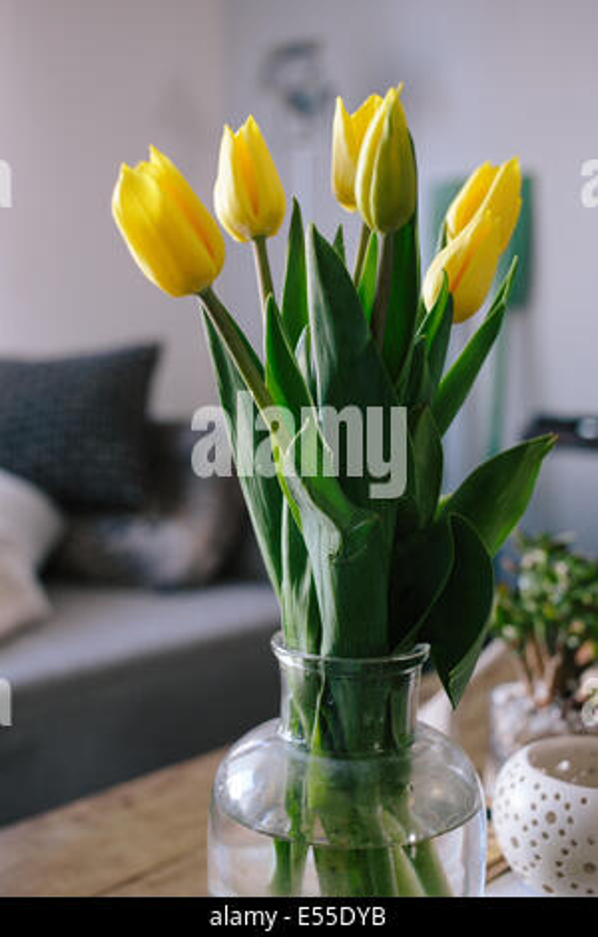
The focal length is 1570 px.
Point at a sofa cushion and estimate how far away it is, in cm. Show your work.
Position in the image: (158, 539)
Edges: (54, 565), (242, 519)
Span in pixels = √((242 − 54)² + (565 − 519)²) = 194 px
Real span ≈ 28.8 cm
Depth = focal length × real span / span in pixels = 1570 × 28.8 / 194 = 233.1 cm
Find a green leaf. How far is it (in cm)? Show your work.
Position in the image: (325, 525)
Edges: (270, 298), (357, 652)
Span in pixels = √((357 − 270)² + (652 − 298)²) = 365 px
Real span ≈ 18.1 cm
Depth = focal length × real span / span in pixels = 1570 × 18.1 / 365 = 77.9 cm
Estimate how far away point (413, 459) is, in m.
0.797
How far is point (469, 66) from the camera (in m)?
3.318
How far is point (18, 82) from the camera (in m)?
3.158
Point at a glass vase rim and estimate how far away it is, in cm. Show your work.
Position in the image: (351, 662)
Edges: (274, 652), (425, 660)
Span in pixels = √((425 − 274)² + (660 − 652)²) = 151 px
Real span ≈ 7.8 cm
Depth = focal length × real span / span in pixels = 1570 × 7.8 / 151 = 81.1 cm
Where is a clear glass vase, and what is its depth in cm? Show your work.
Position in the image: (347, 792)
Edges: (212, 800), (479, 786)
Span in pixels = √((479 − 212)² + (800 − 786)²) = 267 px
Real span ≈ 13.8 cm
Depth = focal length × real span / span in pixels = 1570 × 13.8 / 267 = 81.1 cm
